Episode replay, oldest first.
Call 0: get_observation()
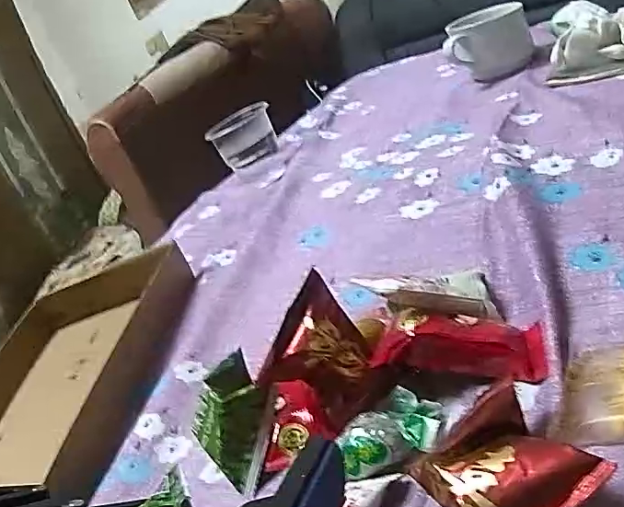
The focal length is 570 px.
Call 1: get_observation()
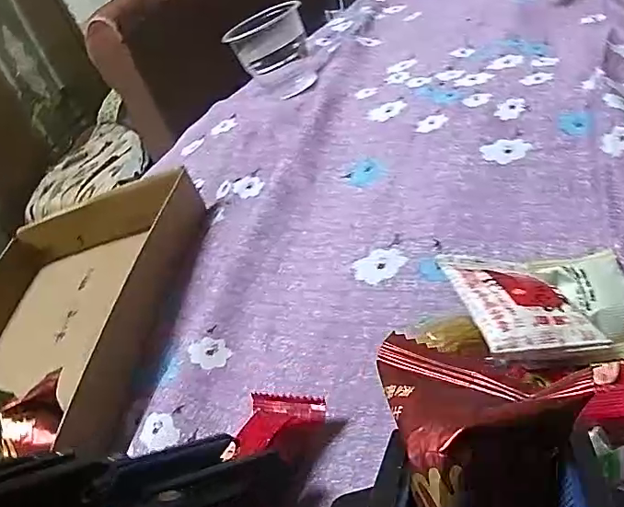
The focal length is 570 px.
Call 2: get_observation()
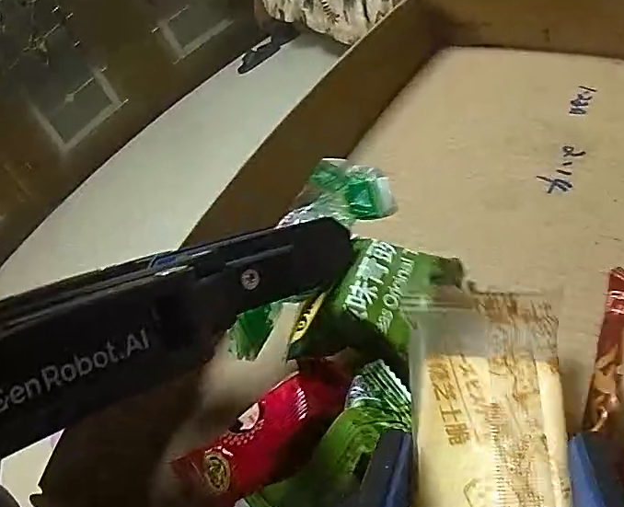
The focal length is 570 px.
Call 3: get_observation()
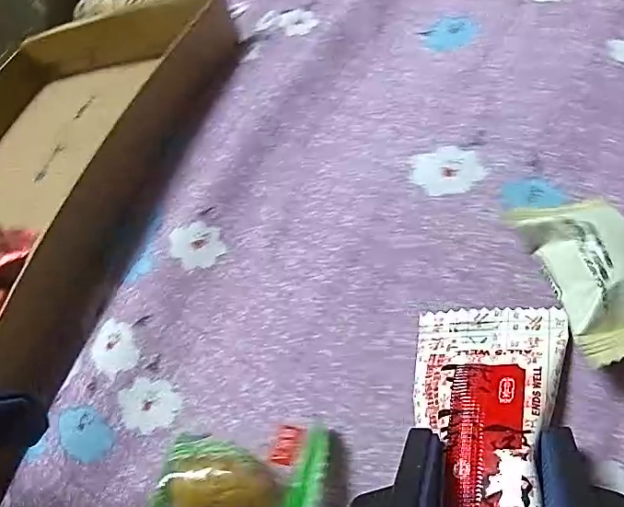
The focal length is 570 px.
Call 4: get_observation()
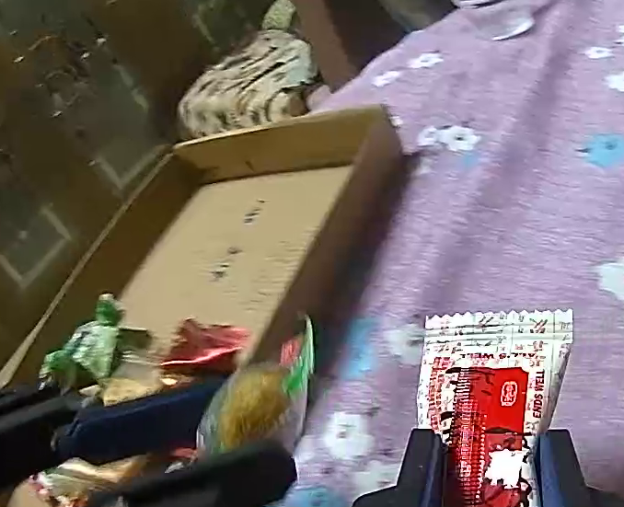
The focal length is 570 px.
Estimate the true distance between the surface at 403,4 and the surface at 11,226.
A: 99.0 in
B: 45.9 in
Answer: A: 99.0 in
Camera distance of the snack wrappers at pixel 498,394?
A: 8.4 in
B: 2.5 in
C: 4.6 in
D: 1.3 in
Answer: C: 4.6 in
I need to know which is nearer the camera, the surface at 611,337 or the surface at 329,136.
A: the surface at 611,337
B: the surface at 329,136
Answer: A: the surface at 611,337
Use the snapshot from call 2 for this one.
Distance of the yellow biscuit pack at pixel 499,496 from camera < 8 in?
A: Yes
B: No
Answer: A: Yes
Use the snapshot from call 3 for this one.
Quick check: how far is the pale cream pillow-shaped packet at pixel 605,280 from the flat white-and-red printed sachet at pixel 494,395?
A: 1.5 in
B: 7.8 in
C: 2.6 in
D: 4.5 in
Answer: A: 1.5 in
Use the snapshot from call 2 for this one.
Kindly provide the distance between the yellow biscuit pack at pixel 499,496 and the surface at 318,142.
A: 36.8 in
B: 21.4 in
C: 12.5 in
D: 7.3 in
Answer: D: 7.3 in
